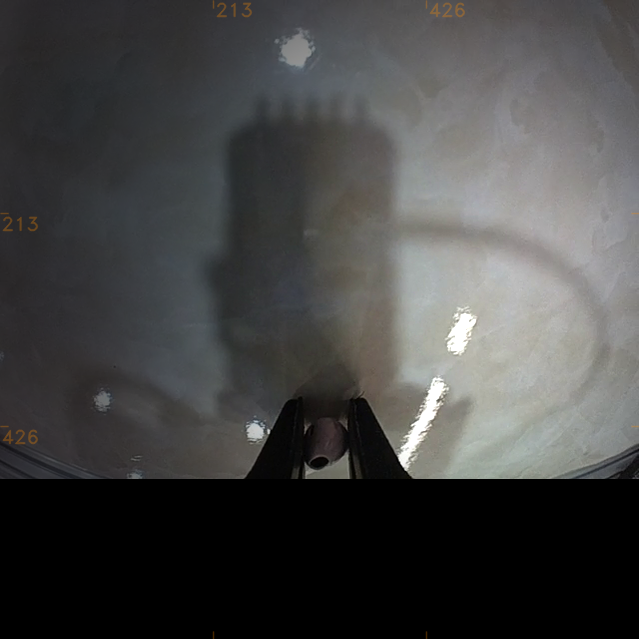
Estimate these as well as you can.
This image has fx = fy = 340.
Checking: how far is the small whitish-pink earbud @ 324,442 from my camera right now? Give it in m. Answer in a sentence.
The depth is 0.08 metres.
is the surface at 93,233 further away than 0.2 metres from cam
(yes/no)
no
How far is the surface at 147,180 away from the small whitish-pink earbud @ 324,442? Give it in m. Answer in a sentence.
They're about 0.08 metres apart.
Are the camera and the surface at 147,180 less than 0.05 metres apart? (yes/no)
no
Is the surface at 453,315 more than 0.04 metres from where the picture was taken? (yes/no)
yes
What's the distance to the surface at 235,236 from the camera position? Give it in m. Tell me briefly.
0.08 metres from the camera.
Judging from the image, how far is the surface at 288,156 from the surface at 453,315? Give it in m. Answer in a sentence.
It's about 0.06 metres.
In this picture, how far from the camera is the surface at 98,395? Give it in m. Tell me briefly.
Around 0.09 metres.
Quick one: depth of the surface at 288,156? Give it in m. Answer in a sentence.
The depth is 0.07 metres.
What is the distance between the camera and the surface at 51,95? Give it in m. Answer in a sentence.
I'd estimate 0.06 metres.
